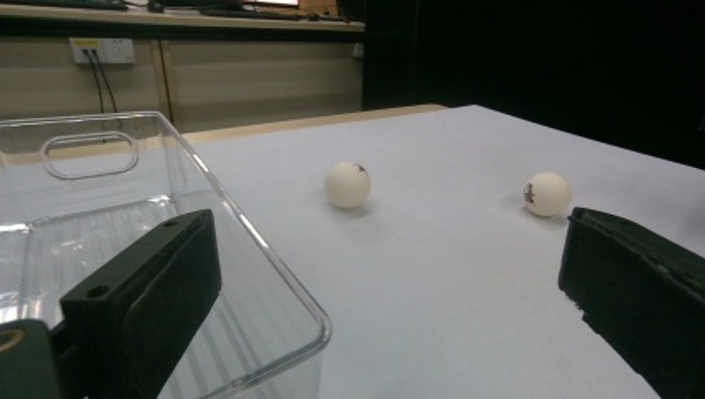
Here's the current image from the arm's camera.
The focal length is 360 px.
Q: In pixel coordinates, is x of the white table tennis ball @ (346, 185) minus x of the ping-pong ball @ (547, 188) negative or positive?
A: negative
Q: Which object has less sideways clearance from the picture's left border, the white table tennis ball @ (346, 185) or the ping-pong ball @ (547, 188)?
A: the white table tennis ball
